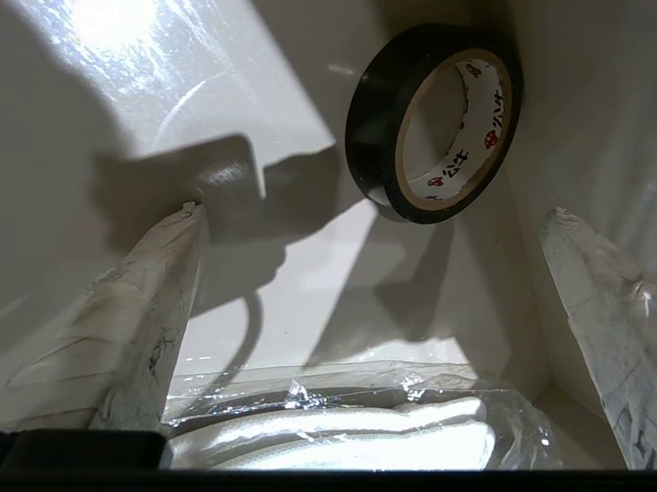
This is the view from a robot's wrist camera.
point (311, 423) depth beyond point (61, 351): 0.096 m
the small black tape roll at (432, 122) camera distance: 0.160 m
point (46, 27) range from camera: 0.094 m
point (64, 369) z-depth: 0.070 m
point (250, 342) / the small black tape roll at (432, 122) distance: 0.104 m
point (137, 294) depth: 0.086 m
